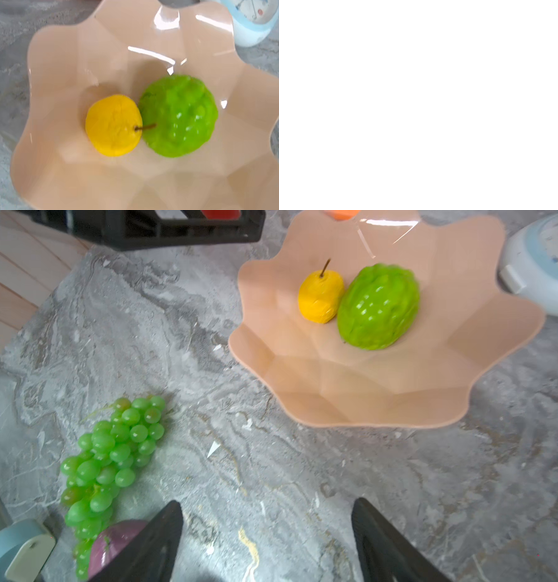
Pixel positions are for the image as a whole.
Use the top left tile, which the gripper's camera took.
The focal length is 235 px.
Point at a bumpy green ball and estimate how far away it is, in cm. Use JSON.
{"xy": [178, 115], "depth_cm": 19.8}
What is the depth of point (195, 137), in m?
0.202
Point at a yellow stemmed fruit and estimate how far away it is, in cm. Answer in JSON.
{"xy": [113, 125], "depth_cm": 19.5}
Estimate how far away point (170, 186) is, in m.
0.246
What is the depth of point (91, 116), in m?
0.205
